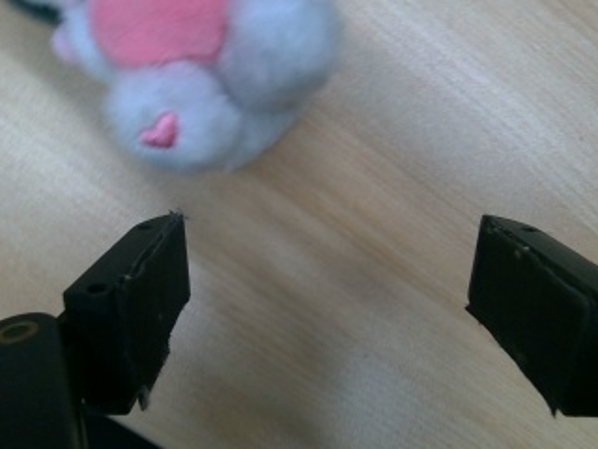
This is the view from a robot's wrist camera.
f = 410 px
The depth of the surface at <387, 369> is 13.5 cm.
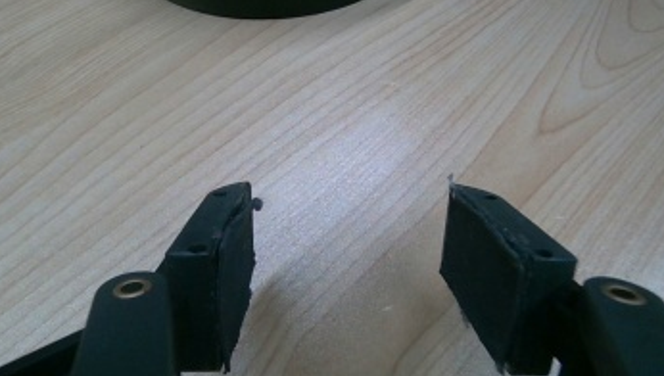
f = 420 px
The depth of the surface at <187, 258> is 6.8 cm.
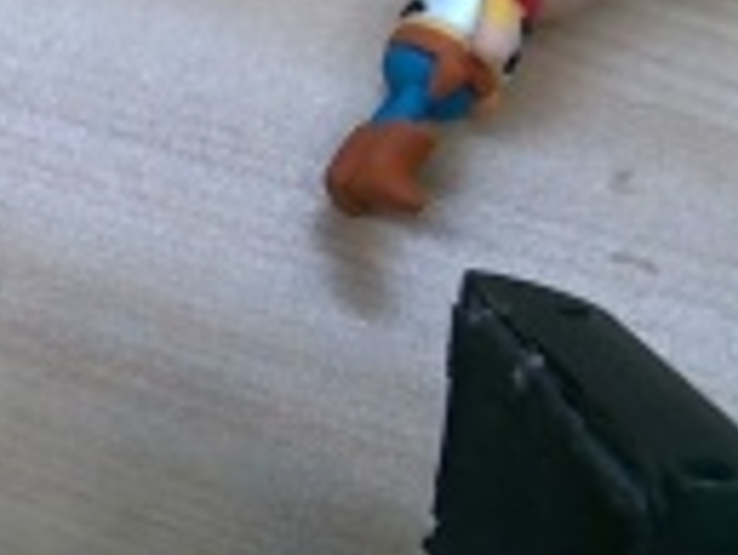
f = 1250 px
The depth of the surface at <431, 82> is 12.5 cm.
